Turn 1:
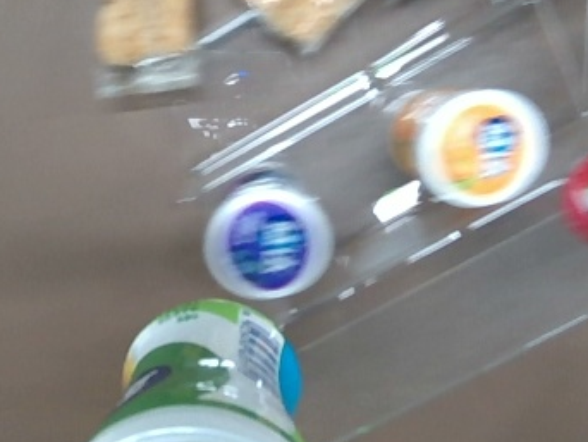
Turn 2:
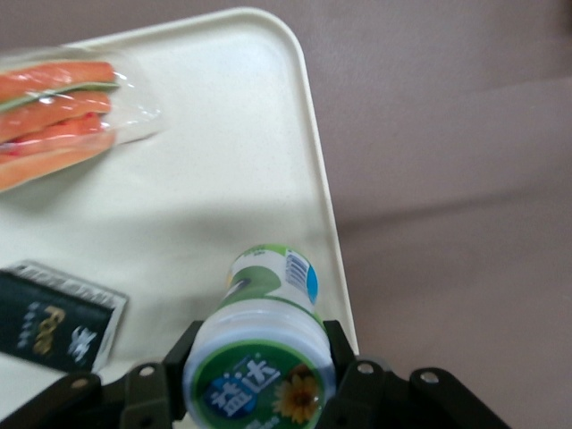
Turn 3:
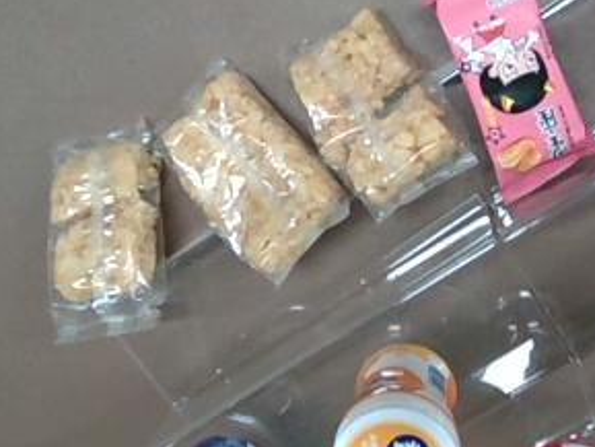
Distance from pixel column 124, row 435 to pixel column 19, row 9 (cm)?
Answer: Roughly 27.5 cm in a straight line.
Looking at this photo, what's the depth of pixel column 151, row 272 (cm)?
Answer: Estimated at 47.6 cm.
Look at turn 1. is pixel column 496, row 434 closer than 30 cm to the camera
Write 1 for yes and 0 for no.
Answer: 0
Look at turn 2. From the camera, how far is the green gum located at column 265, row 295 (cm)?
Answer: Approximately 13.4 cm.
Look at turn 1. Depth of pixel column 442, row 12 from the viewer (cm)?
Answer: That's 46.5 cm.
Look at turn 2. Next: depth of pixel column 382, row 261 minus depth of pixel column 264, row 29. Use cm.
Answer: It's 3.4 cm farther away.
